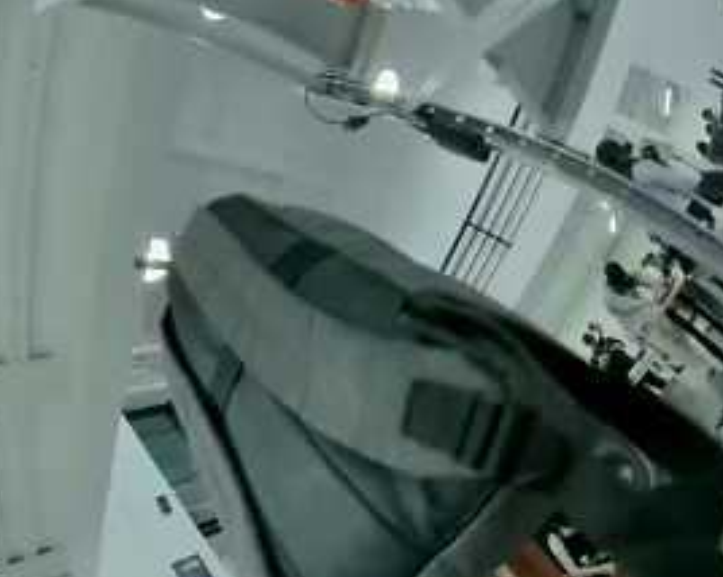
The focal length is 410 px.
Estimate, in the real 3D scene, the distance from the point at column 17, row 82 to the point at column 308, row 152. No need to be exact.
2.2m
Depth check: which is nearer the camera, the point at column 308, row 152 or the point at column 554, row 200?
the point at column 308, row 152
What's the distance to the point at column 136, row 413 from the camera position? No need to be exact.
4.3m
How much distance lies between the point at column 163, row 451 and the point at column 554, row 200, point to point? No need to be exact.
5.1m
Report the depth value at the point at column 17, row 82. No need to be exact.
1.2m
